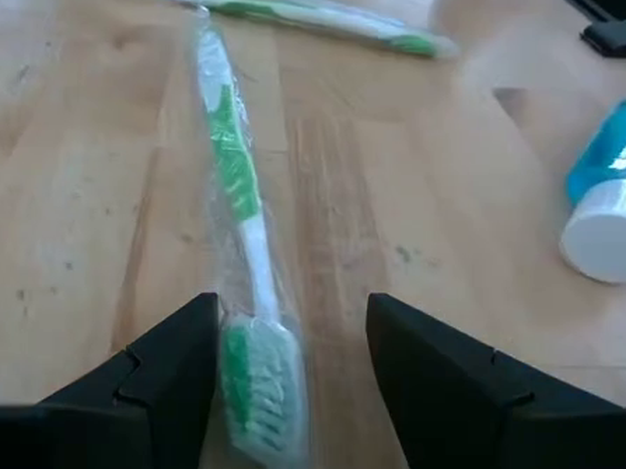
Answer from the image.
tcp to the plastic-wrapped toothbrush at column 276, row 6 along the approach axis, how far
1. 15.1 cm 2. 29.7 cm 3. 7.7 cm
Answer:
1
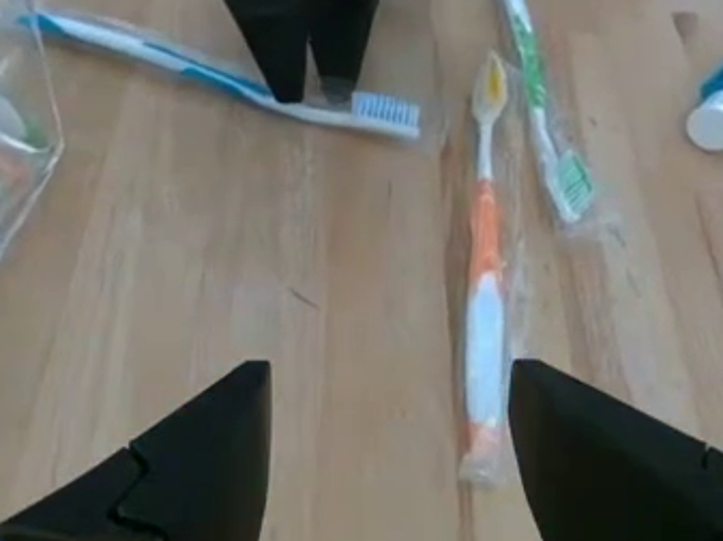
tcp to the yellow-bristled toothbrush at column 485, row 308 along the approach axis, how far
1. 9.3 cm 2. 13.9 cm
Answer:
2
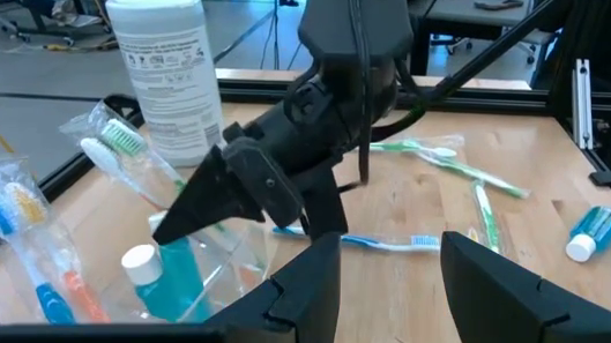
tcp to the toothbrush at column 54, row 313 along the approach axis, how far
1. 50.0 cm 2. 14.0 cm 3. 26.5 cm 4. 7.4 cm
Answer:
4
